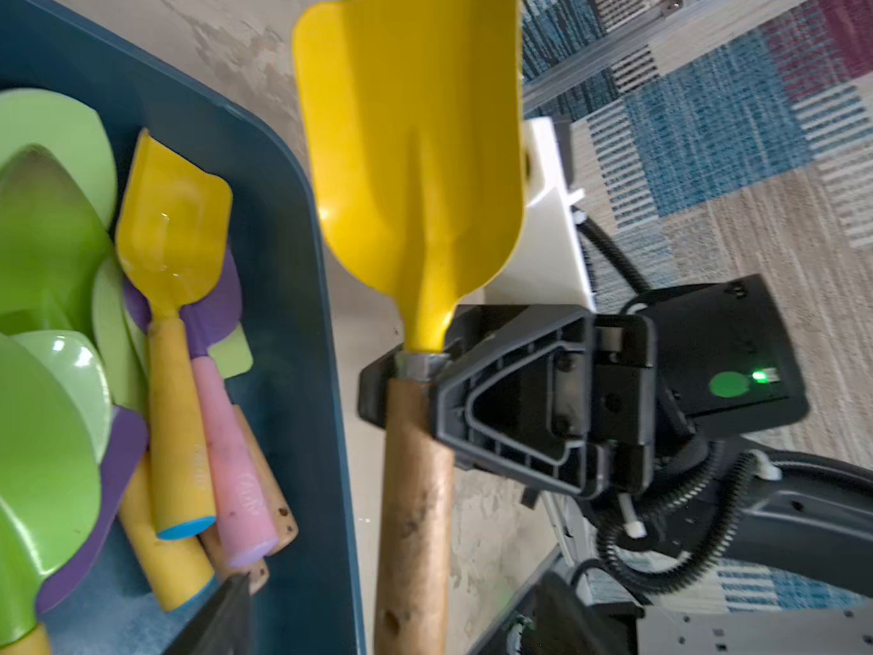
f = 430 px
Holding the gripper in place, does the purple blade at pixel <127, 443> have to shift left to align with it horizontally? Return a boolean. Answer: False
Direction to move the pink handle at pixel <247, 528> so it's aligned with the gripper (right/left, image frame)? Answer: right
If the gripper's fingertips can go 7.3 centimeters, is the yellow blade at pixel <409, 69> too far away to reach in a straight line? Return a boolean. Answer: True
